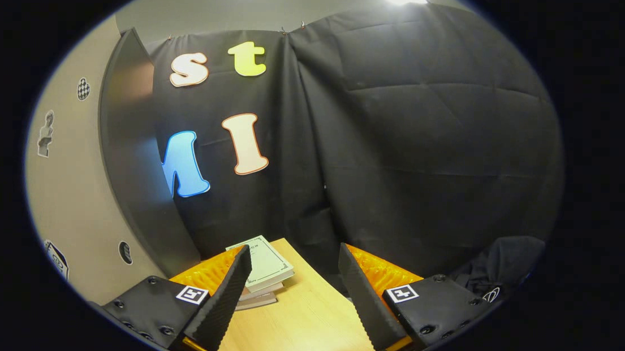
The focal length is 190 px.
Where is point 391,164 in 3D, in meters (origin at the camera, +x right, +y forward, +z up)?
(0.141, 0.301, 0.021)

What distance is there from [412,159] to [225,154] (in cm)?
36.0

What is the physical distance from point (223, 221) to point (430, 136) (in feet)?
1.465

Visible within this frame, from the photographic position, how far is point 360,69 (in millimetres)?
287

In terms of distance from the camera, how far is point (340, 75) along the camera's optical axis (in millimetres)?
315

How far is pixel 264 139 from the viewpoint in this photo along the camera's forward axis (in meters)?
0.384

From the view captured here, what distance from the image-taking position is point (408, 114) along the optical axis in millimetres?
262

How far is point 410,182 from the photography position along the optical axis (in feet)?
0.935

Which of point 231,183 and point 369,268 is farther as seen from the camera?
point 231,183

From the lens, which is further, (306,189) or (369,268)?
(306,189)

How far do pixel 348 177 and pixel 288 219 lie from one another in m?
0.195

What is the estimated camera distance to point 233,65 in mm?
323

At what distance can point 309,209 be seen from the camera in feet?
1.387

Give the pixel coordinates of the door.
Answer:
[75, 193]

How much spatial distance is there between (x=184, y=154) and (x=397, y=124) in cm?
40.0

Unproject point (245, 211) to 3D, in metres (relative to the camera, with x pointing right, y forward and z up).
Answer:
(-0.150, 0.379, -0.092)

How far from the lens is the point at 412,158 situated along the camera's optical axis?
276 millimetres
